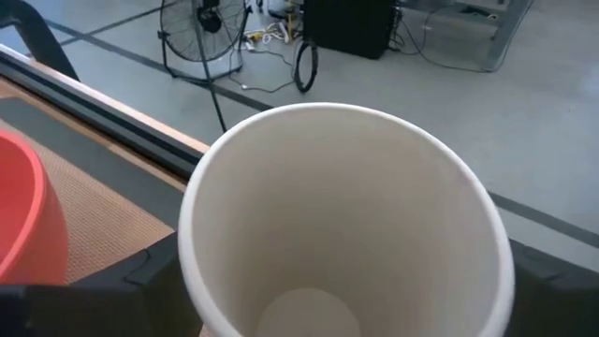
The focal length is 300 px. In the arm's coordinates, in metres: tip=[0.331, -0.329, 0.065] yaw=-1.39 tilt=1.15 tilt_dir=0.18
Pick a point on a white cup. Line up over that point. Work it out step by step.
White cup: at (346, 214)
Where the gripper would land: (318, 287)
Gap right in the picture ~ 0.011 m
Gap up in the picture ~ 0.013 m
Picture right, in the arm's axes = (cos(yaw), sin(yaw)) = (cos(-1.39), sin(-1.39)) = (0.180, -0.984)
Picture up, in the arm's axes = (-sin(yaw), cos(yaw)) = (0.984, 0.180)
Move = gap right * picture right + gap up * picture up = 0.011 * (0.180, -0.984) + 0.013 * (0.984, 0.180) = (0.015, -0.008) m
Goal = tip + move = (0.331, -0.329) + (0.015, -0.008) = (0.346, -0.337) m
Distance to move = sqrt(0.015**2 + (-0.008)**2) = 0.017 m
Lined up already (within 0.02 m)? 0.017 < 0.02, so yes
